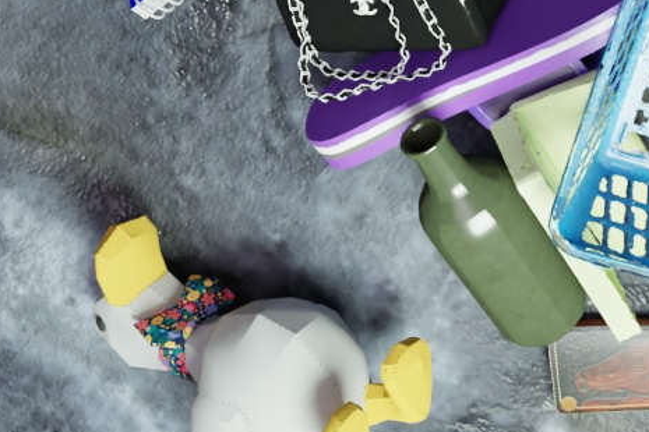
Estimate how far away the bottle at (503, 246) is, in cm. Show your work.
Edge pixels: (413, 122), (554, 342)
Physical size: about 17.6 cm
Size in the image = sqrt((554 - 413)^2 + (342 - 122)^2) = 261 px
Focal length: about 1280 px
Depth = focal length * physical size / size in the image = 1280 * 17.6 / 261 = 86.3 cm
